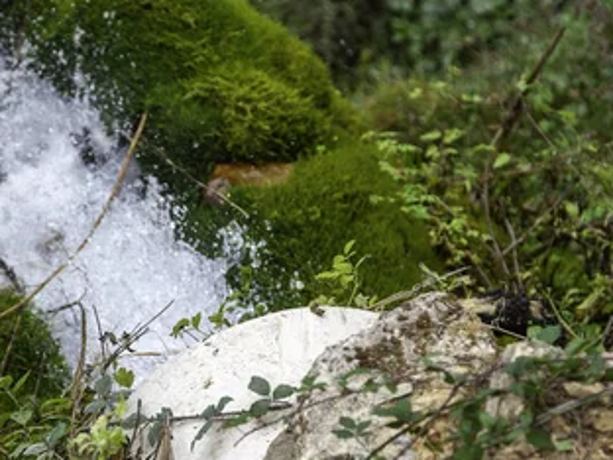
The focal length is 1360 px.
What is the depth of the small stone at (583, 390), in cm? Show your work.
Endpoints: (564, 389), (603, 389)
Actual span ≈ 7.4 cm
Span in pixels = 603 - 564 = 39 px
Depth = focal length × actual span / span in pixels = 1360 × 7.4 / 39 = 258.1 cm
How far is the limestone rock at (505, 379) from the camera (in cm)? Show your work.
Endpoints: (541, 342), (490, 417)
Actual span ≈ 17.1 cm
Span in pixels = √((541 - 490)² + (417 - 342)²) = 91 px
Depth = focal length × actual span / span in pixels = 1360 × 17.1 / 91 = 255.6 cm
